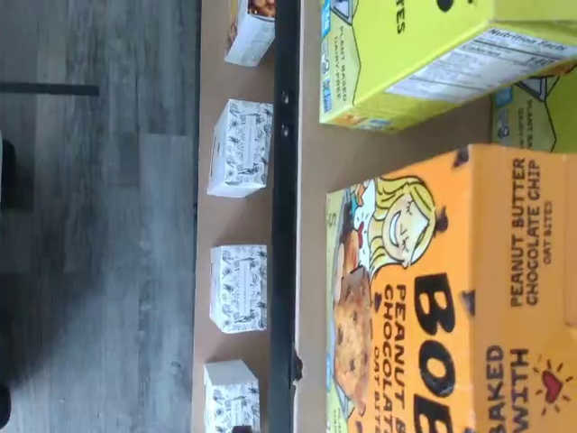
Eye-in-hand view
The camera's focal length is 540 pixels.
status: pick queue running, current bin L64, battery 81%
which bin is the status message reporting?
The current bin is L64.
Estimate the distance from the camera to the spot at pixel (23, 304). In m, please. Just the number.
0.939
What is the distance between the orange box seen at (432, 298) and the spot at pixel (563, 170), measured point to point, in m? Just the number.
0.059
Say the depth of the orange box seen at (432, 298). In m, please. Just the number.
0.188
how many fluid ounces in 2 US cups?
There are 16 US fluid ounces in 2 US cups.
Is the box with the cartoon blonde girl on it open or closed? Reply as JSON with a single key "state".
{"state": "closed"}
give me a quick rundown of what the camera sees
Packaged goods sit on tan shelving, with a black rail running between a line of small white patterned boxes and some larger, colourful snack boxes. The large boxes are orange and yellow-green, and the orange one is printed with a cartoon girl and peanut butter chocolate chip wording. A grey plank floor shows off to the left.
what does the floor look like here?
It's a grey, wood-look plank floor.
